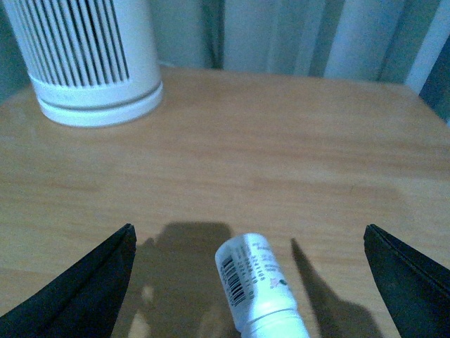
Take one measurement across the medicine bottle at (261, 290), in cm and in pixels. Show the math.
True span ≈ 2.7 cm
Edges: (228, 303), (286, 282)
Apparent span = √((286 − 228)² + (303 − 282)²) = 62 px
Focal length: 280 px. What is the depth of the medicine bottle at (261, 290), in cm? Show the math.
Distance = focal length × true span / apparent span = 280 × 2.7 / 62 = 12.2 cm
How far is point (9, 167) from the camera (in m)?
0.209
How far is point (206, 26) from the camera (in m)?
0.423
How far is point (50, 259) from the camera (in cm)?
15.2
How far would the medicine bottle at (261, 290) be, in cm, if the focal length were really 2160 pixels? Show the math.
Distance = focal length × true span / apparent span = 2160 × 2.7 / 62 = 94.1 cm
